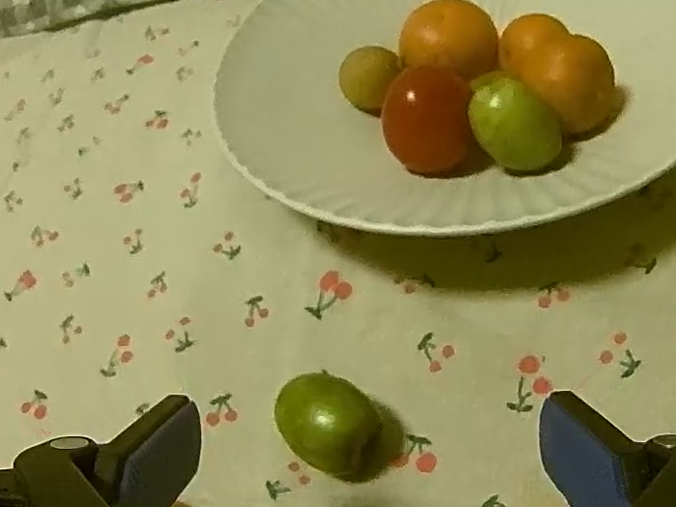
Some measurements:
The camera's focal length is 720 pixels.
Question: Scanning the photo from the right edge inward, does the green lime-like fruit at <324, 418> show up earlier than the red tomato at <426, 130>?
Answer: no

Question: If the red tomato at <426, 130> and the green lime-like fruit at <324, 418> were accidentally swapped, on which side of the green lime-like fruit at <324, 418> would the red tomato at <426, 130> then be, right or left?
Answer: left

